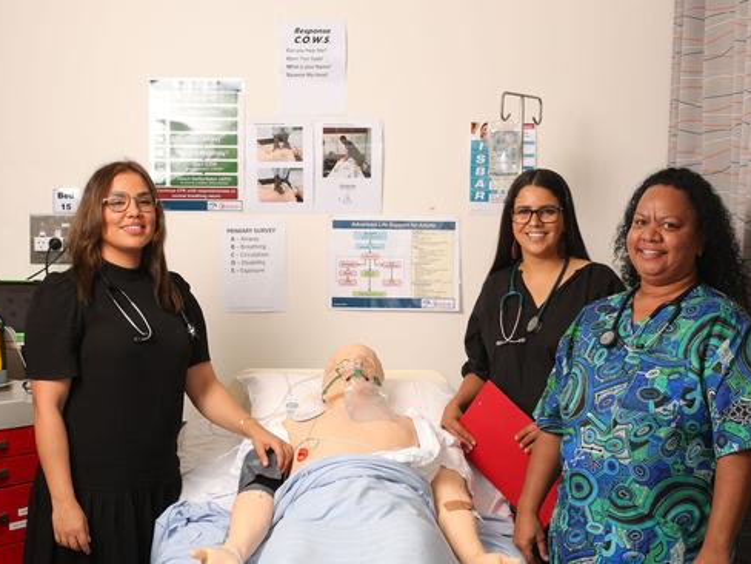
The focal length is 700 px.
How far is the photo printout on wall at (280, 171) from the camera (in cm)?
249.2
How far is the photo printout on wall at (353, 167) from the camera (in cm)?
248.2
